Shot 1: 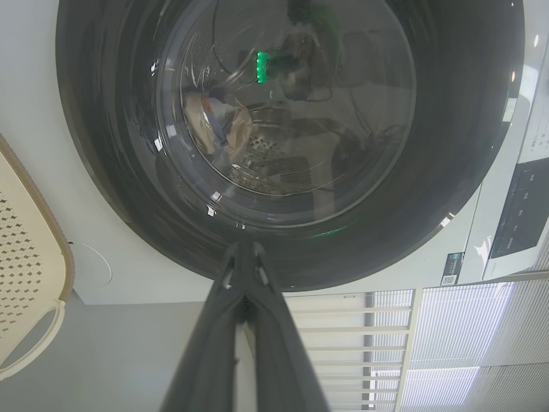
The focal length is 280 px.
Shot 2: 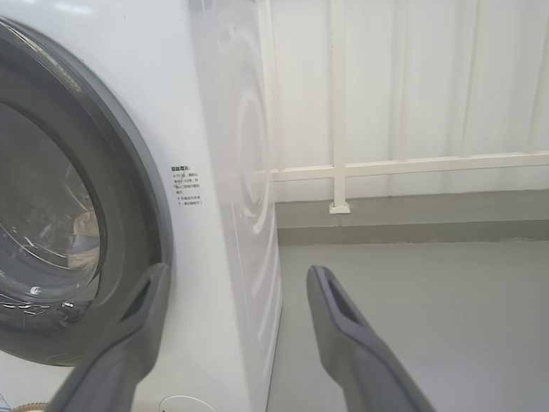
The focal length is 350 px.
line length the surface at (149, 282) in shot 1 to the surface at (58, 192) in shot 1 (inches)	8
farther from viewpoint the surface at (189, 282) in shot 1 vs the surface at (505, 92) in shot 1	surface at (189, 282) in shot 1
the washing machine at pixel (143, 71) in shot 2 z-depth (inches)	13
